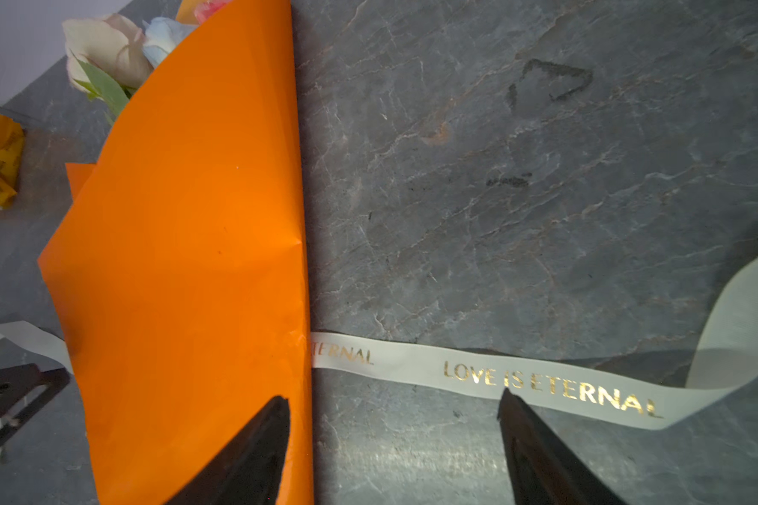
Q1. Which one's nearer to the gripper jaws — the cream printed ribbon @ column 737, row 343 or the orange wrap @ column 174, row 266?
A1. the cream printed ribbon

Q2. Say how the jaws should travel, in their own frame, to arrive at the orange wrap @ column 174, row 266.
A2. left 0.185 m, down 0.037 m and forward 0.153 m

